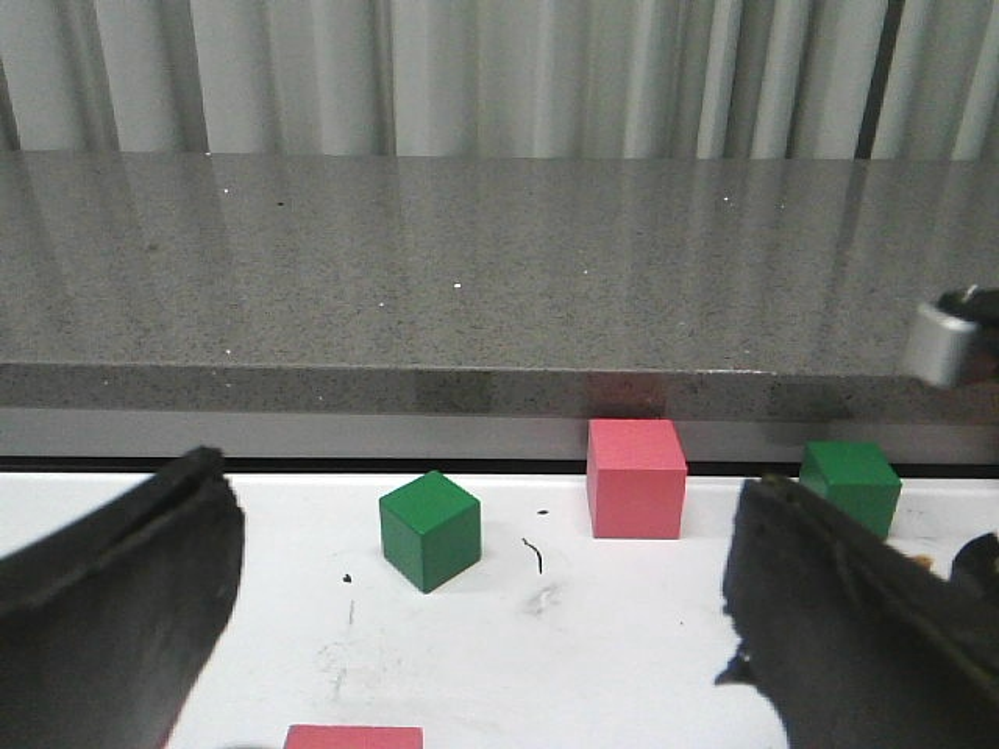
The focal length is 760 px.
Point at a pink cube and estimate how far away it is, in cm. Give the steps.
Position in the image: (636, 464)
Edges: (636, 420), (636, 537)
Span in pixels = 537 − 420 = 117 px
Actual span ≈ 8.1 cm
Depth = focal length × actual span / span in pixels = 760 × 8.1 / 117 = 52.6 cm
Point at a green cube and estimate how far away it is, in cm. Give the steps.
Position in the image: (431, 518)
Edges: (385, 557), (476, 499)
Span in pixels = √((476 − 385)² + (557 − 499)²) = 108 px
Actual span ≈ 7.4 cm
Depth = focal length × actual span / span in pixels = 760 × 7.4 / 108 = 52.1 cm
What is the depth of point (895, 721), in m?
0.074
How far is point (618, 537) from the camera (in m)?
0.532
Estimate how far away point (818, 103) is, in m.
1.119
